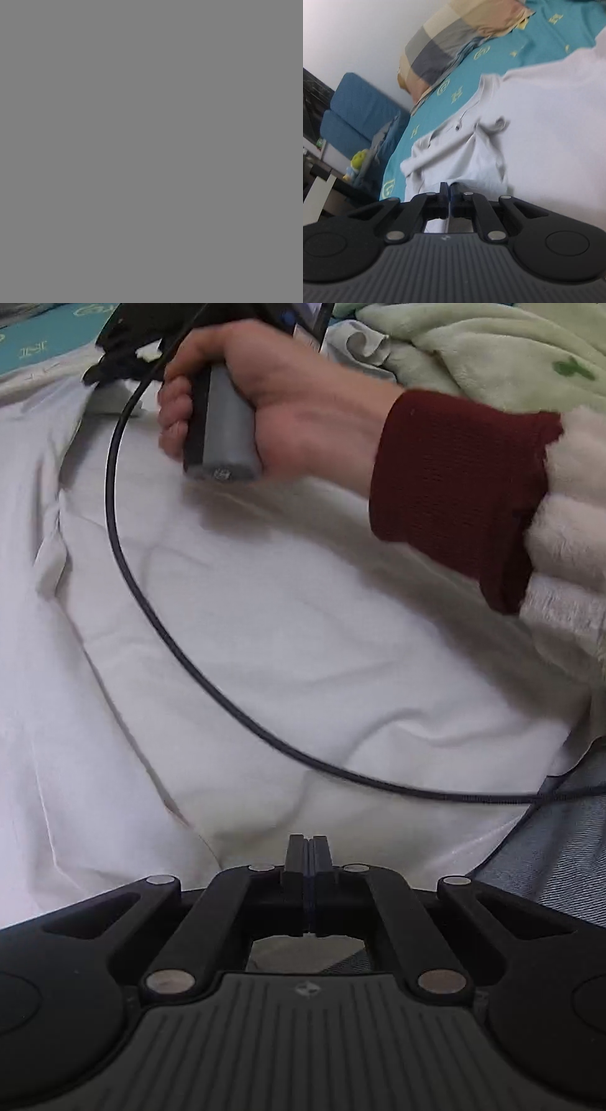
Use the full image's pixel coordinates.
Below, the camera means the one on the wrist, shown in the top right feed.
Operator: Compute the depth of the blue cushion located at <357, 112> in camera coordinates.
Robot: The camera is 1.091 m from the blue cushion located at <357, 112>.
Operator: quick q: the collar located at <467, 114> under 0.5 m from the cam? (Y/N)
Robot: Y
